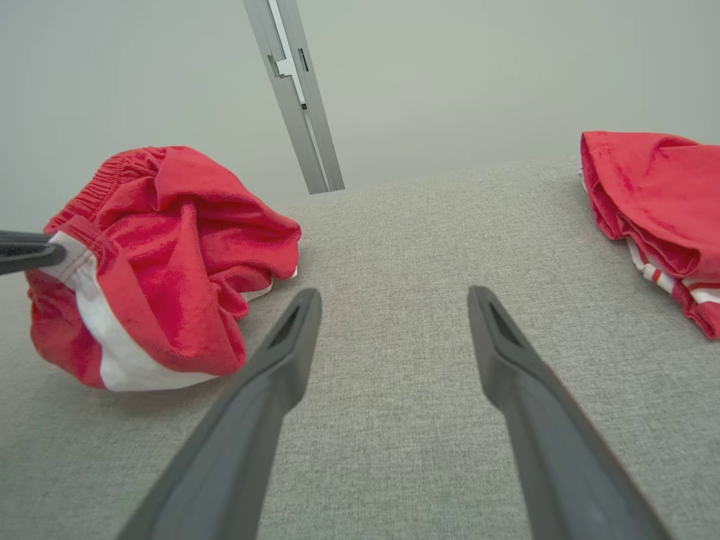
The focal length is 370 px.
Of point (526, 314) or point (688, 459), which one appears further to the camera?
point (526, 314)

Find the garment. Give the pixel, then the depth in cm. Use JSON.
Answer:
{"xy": [163, 263], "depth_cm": 22.8}

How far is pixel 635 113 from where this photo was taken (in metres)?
0.624

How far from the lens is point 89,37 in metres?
0.646

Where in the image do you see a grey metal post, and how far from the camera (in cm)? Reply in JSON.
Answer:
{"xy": [288, 92], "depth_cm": 66.9}

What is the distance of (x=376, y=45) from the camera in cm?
60.8

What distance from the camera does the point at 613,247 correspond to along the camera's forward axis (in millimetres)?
247

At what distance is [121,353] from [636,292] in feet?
0.935

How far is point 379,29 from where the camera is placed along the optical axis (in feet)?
1.951

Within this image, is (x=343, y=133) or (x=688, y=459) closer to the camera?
(x=688, y=459)

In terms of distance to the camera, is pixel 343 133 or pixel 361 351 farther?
pixel 343 133

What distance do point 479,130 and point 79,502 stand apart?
71.4cm

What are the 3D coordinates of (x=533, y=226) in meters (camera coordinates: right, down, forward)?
(0.137, -0.034, 0.285)

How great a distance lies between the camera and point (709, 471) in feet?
0.450

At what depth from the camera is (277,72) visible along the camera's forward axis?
0.652m

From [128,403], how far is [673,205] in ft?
1.237

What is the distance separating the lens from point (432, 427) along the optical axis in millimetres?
178

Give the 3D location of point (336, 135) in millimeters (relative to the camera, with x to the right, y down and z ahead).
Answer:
(-44, -257, 707)

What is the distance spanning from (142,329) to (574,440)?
7.41 inches
